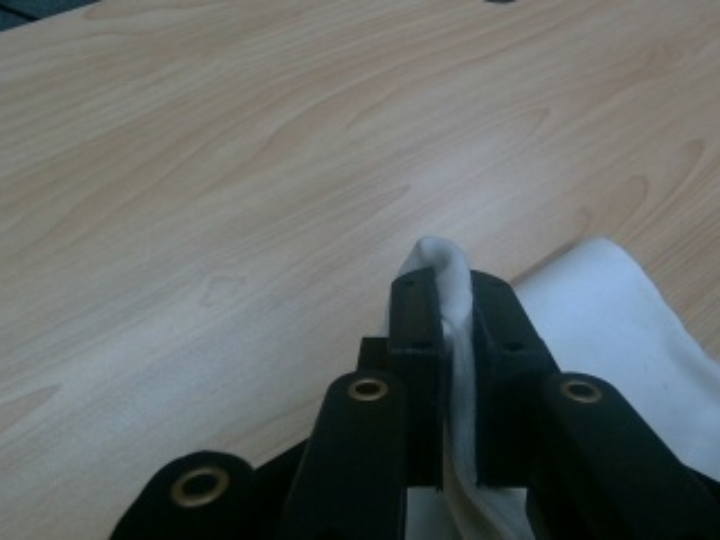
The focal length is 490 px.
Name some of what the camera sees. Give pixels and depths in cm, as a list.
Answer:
- white cloth [640,338]: 21.0 cm

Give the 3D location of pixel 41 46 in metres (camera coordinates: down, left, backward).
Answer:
(-0.120, 0.170, -0.274)

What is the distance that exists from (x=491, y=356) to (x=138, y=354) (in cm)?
17.9

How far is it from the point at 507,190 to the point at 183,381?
0.178 m

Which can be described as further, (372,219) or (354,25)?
(354,25)

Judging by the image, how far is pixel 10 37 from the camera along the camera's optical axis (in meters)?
0.276

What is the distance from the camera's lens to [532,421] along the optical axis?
0.226 ft

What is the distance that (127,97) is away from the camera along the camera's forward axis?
0.263 metres

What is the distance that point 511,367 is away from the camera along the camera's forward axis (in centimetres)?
7.3

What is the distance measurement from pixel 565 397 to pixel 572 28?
0.305 metres

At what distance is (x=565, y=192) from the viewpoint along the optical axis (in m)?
0.249

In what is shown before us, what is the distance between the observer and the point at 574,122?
0.877 feet

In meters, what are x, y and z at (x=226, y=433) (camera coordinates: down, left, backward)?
(0.066, 0.053, -0.200)

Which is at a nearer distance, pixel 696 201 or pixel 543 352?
pixel 543 352

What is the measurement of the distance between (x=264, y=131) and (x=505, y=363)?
0.707 ft

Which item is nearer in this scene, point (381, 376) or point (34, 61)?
point (381, 376)

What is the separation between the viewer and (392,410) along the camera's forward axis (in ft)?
0.214

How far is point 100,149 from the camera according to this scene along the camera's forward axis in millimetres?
250
